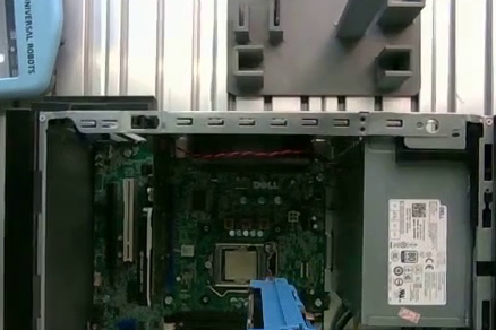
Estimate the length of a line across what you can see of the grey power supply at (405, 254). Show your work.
True span ≈ 12.6 cm
Opposite edges: (403, 324), (408, 151)
Apparent span = √((408 − 403)² + (324 − 151)²) = 173 px
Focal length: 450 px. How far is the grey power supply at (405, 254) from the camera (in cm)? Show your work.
Depth = focal length × true span / apparent span = 450 × 12.6 / 173 = 32.8 cm
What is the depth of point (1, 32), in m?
0.456
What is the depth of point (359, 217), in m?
0.344
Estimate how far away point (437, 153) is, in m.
0.319
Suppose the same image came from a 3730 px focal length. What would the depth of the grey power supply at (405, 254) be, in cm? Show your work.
Depth = focal length × true span / apparent span = 3730 × 12.6 / 173 = 271.7 cm
